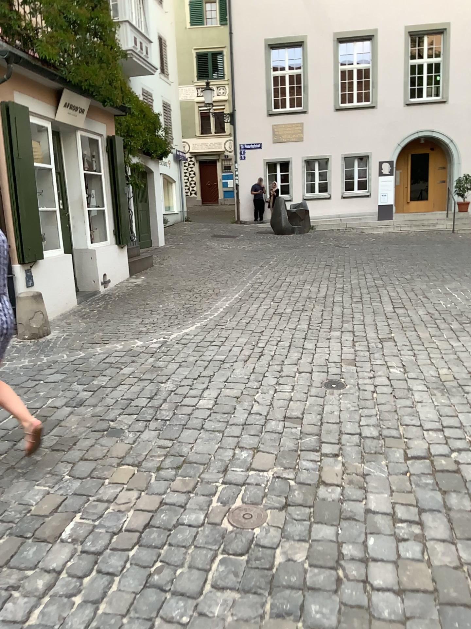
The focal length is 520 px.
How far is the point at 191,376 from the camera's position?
4.34 meters

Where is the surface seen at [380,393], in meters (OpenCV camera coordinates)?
(1.06, 0.59, 3.86)

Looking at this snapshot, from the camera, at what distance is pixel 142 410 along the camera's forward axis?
12.2 ft

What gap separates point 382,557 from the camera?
7.18 feet

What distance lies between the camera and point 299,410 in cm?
364

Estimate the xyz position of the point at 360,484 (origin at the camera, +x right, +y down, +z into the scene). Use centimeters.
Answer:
(65, 89, 273)

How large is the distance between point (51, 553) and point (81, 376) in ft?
7.35

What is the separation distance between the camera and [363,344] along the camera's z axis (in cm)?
496

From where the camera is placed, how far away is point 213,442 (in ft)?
10.6

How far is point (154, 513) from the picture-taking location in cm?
254

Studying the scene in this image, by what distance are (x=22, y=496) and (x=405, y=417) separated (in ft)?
7.72

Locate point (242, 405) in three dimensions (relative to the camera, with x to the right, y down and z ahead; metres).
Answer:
(0.05, 0.66, 3.76)

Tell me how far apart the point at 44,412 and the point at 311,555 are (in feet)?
7.46

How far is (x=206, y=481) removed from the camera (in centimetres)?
281

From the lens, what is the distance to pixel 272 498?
8.66ft

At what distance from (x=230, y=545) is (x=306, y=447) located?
38.3 inches

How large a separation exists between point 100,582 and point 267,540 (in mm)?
721
